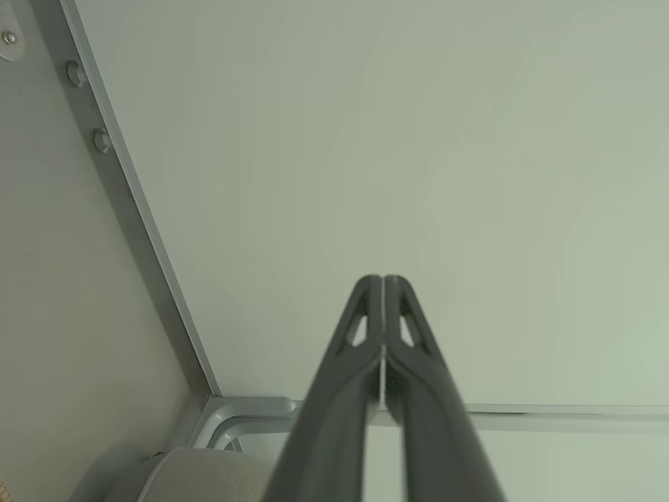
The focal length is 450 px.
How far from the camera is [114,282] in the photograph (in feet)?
2.444

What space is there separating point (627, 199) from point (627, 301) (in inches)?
7.22

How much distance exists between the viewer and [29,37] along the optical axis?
602mm

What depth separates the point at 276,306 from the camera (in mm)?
781

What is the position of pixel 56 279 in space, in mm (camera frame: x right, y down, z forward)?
(-385, 40, 634)

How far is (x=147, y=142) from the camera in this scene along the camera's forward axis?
65.8cm

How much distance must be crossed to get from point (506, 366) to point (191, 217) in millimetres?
602

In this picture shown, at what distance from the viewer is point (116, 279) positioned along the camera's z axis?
75.4cm

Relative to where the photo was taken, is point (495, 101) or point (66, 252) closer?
point (495, 101)

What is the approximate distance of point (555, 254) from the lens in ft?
2.101

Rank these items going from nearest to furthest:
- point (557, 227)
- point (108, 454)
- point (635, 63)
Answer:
1. point (635, 63)
2. point (557, 227)
3. point (108, 454)

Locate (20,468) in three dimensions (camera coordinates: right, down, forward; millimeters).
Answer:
(-393, 273, 557)

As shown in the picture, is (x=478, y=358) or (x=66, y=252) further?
(x=478, y=358)

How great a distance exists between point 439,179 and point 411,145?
6.3cm

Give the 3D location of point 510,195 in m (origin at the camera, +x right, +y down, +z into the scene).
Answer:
(0.251, -0.079, 0.608)

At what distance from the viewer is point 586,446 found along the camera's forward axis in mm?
819

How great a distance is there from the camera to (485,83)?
1.768 ft

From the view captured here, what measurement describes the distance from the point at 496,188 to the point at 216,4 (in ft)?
1.415

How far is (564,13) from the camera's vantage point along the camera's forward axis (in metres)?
0.482

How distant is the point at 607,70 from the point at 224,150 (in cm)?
50.9

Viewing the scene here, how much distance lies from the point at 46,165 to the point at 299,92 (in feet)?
1.187

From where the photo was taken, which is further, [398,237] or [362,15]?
[398,237]

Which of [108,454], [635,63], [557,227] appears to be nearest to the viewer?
[635,63]
